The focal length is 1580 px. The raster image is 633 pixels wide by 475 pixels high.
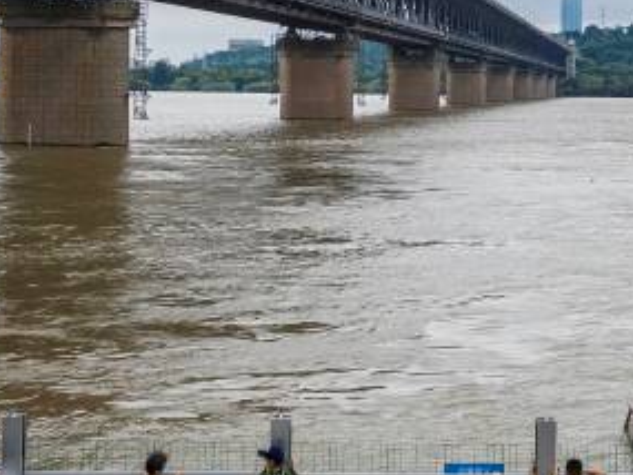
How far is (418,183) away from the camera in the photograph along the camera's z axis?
237 ft

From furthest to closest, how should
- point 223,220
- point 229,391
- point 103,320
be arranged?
point 223,220, point 103,320, point 229,391

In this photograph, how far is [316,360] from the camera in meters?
28.0

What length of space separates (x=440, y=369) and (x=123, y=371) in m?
5.36

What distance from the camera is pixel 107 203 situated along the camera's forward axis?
195 ft

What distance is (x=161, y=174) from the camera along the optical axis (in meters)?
75.5

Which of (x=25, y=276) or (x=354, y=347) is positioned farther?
(x=25, y=276)

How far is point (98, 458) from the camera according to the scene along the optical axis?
20702 millimetres

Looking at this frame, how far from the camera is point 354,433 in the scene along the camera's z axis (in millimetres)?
22438

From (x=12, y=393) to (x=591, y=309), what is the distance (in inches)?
556

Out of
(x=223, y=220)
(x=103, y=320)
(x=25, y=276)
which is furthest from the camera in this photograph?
(x=223, y=220)

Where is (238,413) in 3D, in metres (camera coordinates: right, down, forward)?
(-1.13, 2.59, 23.54)

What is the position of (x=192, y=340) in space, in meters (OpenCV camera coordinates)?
(-2.31, 1.94, 30.14)

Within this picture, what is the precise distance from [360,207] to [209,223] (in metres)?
8.15

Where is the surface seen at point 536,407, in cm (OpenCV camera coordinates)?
(335, 259, 2399)

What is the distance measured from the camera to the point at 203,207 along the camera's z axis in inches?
2288

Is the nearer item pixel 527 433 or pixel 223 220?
pixel 527 433

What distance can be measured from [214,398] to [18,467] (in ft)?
39.1

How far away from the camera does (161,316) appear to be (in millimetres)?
33057

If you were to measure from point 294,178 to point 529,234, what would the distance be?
2480 centimetres

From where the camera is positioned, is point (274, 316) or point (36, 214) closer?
point (274, 316)

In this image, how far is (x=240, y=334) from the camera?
101 feet

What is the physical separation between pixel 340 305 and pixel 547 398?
410 inches
